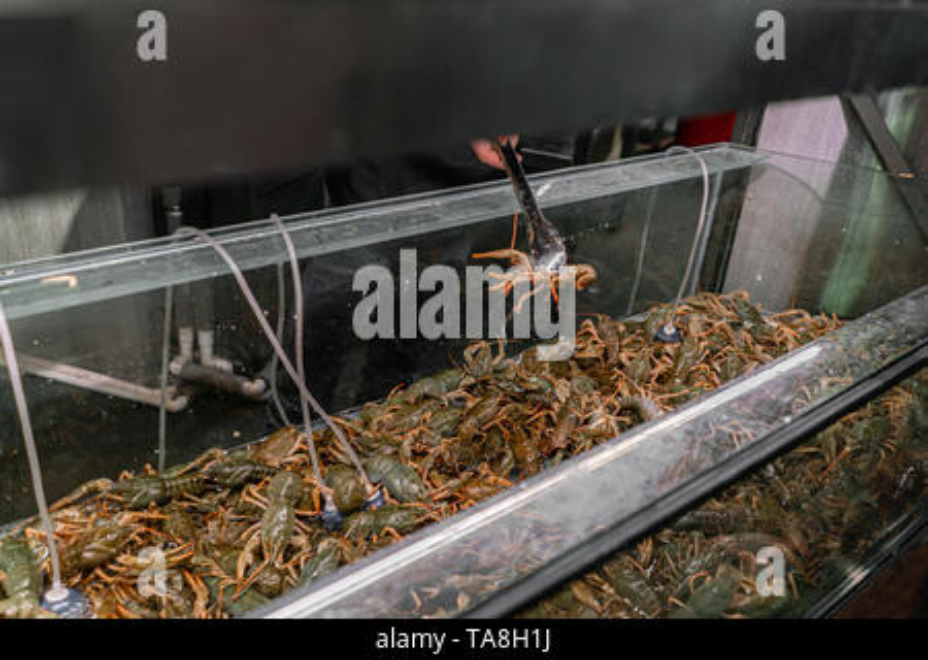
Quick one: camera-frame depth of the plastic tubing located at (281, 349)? ~45.3 inches
